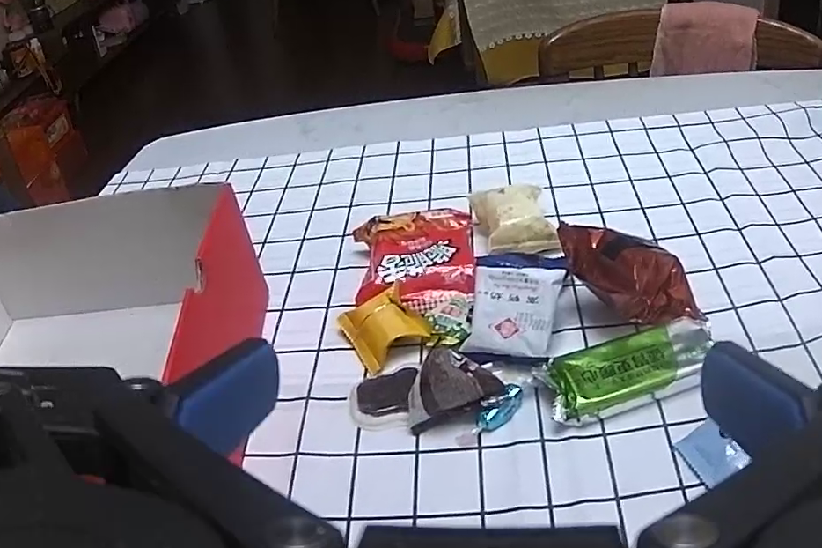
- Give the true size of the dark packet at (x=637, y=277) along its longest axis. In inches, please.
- around 3.8 inches
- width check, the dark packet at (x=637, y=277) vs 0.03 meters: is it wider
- Yes
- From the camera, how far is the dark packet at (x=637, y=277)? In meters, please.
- Somewhere near 0.415 meters.
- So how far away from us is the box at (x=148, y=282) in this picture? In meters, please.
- Depth: 0.497 meters.
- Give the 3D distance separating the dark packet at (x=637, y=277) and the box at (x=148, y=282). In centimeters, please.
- My estimate is 39.3 centimeters.
